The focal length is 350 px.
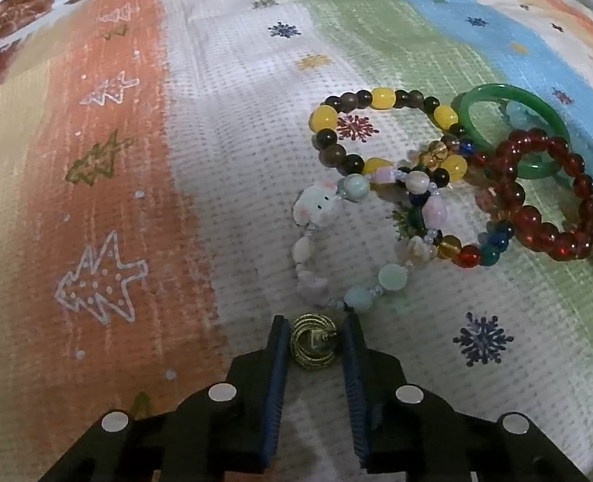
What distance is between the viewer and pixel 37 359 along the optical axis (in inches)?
4.19

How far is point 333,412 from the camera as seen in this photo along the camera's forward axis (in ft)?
0.335

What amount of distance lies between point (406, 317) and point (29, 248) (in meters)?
0.169

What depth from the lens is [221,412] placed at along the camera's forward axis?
0.069 m

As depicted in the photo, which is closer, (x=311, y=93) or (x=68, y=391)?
(x=68, y=391)

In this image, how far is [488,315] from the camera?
0.386ft

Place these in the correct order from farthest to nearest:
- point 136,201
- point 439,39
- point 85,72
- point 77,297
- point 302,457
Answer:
point 439,39 → point 85,72 → point 136,201 → point 77,297 → point 302,457

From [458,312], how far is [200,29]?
0.253 meters

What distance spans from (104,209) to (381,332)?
0.419 ft

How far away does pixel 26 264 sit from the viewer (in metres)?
0.128

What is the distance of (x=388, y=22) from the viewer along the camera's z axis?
0.773 feet

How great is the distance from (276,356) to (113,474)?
5.5 centimetres

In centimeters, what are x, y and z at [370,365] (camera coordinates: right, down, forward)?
(1.9, 3.3, 8.7)

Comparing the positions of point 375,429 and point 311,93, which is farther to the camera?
point 311,93

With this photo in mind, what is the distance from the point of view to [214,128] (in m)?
0.165

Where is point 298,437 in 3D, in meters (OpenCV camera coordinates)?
(0.000, 0.061, 0.098)

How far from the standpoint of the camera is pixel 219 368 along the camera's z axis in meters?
0.109

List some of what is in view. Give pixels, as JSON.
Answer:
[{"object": "pastel charm bracelet", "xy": [349, 243]}]
